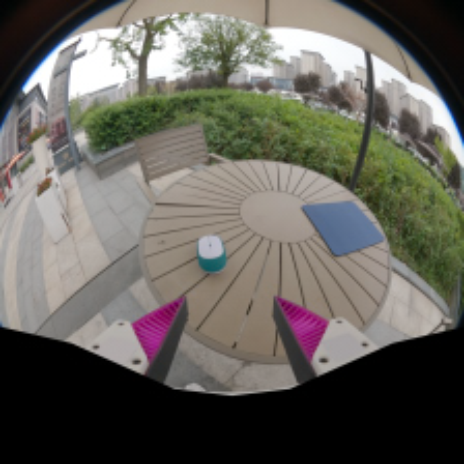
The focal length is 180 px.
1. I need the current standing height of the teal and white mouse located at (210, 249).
About 3.3 centimeters
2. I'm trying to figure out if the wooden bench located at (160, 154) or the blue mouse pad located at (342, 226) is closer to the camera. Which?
The blue mouse pad
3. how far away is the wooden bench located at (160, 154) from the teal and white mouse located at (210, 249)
About 88.0 centimeters
